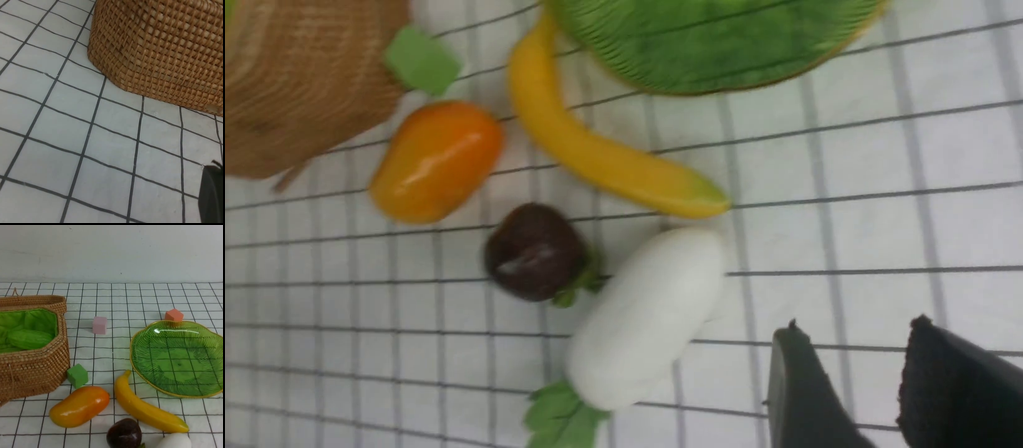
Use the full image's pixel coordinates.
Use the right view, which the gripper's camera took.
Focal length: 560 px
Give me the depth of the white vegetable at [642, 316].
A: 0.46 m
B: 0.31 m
B
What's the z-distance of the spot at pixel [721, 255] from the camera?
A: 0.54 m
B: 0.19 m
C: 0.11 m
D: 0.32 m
D
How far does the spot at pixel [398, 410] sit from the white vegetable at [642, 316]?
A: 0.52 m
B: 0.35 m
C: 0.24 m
C
